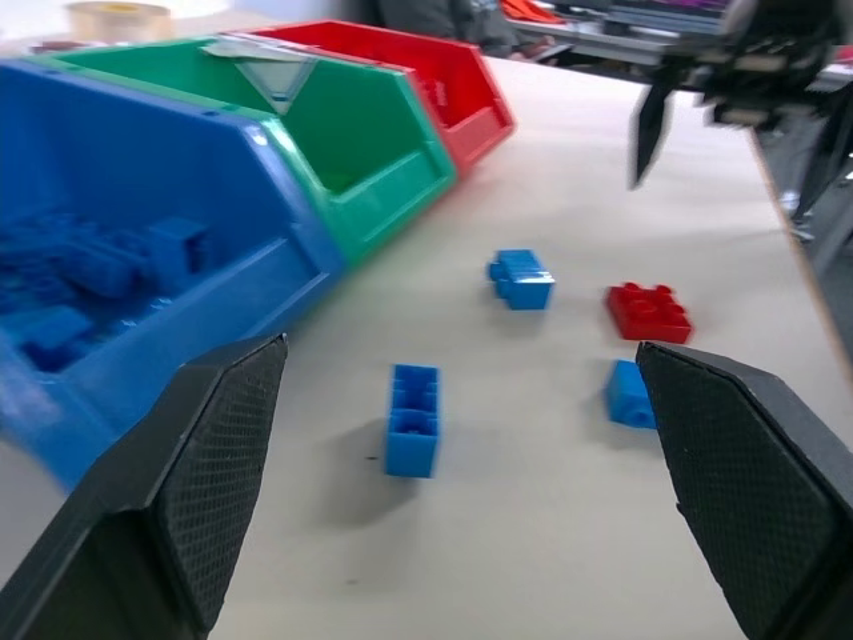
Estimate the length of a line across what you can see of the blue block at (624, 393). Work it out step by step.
Actual size ≈ 2.6 cm
Edge pixels: (616, 362), (634, 427)
Size in pixels = √((634 − 616)² + (427 − 362)²) = 67 px
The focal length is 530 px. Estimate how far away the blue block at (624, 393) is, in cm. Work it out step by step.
Distance = focal length × actual size / size in pixels = 530 × 2.6 / 67 = 20.6 cm
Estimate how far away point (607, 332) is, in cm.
25.0
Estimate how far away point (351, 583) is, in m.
0.142
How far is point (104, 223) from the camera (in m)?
0.250
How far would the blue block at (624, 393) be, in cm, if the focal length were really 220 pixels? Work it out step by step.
Distance = focal length × actual size / size in pixels = 220 × 2.6 / 67 = 8.5 cm
